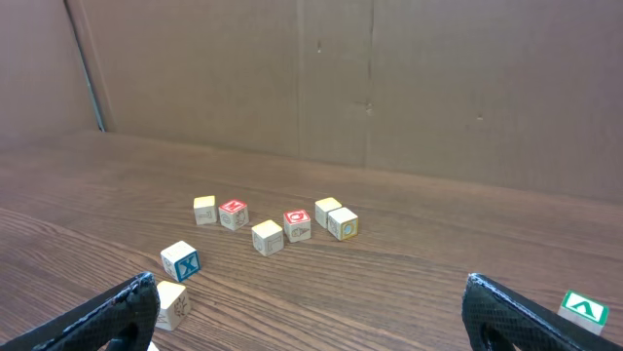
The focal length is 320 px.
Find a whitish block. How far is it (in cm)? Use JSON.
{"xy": [171, 292], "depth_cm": 31.0}
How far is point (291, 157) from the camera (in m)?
0.721
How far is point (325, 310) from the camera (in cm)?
32.4
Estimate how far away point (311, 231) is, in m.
0.452
